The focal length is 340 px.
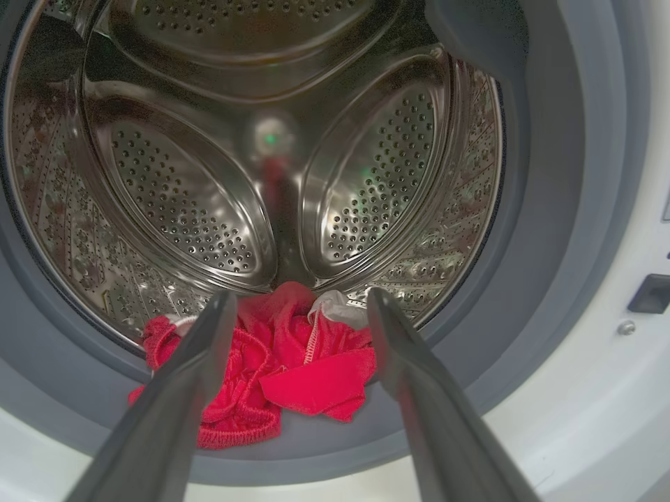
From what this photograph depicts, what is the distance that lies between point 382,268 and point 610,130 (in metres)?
0.39

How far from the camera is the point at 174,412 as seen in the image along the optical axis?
0.206 ft

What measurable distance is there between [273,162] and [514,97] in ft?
1.13

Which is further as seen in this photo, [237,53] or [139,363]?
[237,53]

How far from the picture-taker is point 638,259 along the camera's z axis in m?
0.17

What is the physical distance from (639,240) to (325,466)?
0.21m

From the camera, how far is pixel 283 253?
53.0 centimetres

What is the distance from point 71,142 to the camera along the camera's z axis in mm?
394

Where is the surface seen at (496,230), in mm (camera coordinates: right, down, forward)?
(96, -12, 214)

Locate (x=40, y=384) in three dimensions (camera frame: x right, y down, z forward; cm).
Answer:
(-15.6, 7.1, 15.9)

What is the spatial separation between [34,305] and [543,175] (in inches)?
11.34

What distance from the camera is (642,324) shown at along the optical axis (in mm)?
186

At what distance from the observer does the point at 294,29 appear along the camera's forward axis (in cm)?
40.8

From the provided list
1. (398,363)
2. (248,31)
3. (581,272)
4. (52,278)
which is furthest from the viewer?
(248,31)

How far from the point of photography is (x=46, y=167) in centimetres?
34.5

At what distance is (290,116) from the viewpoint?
1.463ft

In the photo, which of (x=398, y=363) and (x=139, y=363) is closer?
(x=398, y=363)
